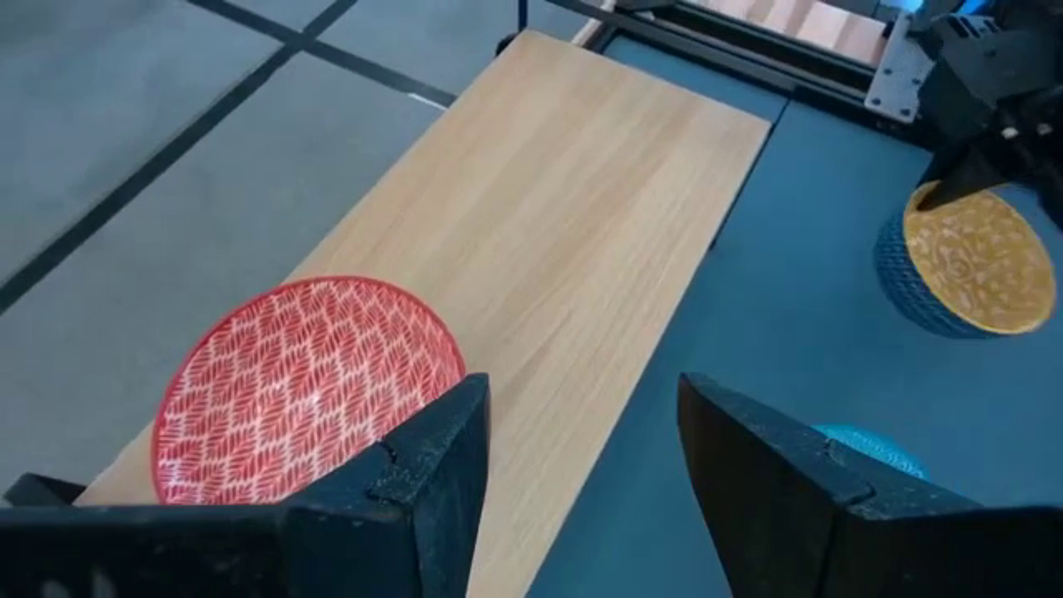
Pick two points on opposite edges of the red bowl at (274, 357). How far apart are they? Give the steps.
True size ≈ 11.6 cm
Opposite edges: (153, 474), (419, 302)
Apparent size = √((419 - 153)² + (474 - 302)²) = 317 px
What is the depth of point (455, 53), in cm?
184.5
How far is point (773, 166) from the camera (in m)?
0.55
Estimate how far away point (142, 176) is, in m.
1.54
